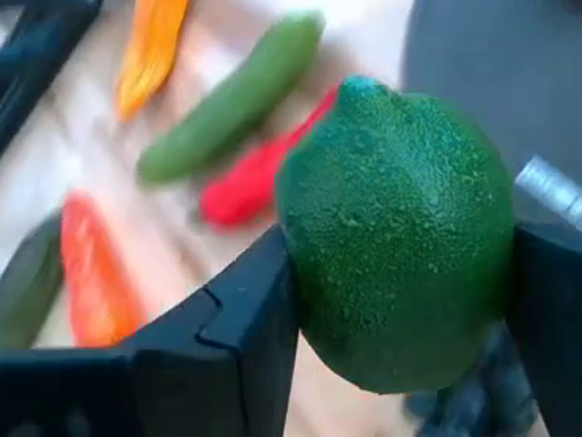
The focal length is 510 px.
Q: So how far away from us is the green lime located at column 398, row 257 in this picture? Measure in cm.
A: 8.5 cm.
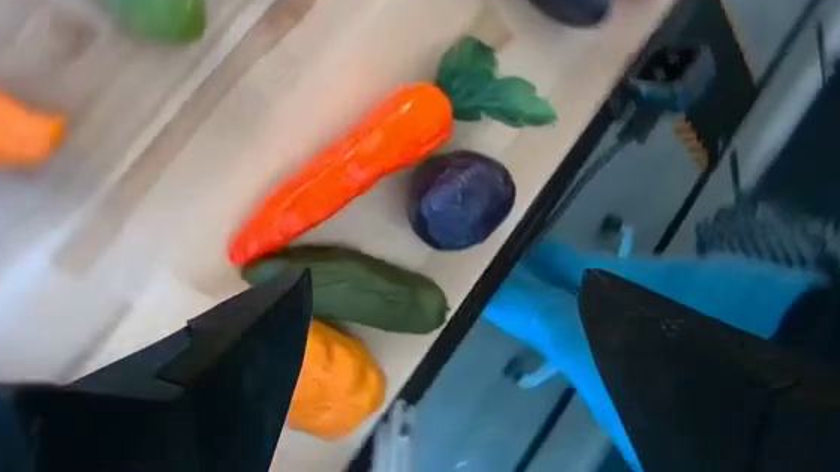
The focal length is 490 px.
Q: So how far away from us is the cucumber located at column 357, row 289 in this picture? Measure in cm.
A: 27.6 cm.
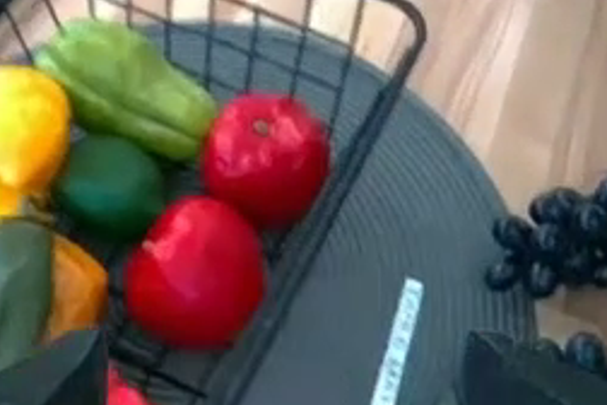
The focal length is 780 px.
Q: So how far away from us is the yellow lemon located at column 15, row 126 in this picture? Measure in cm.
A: 36.3 cm.
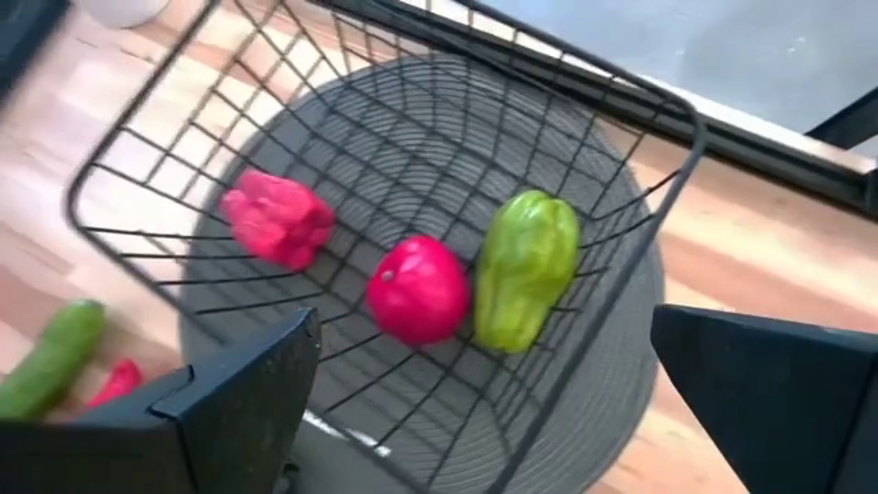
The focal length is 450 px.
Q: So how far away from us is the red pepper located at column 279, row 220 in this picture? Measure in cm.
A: 30.3 cm.
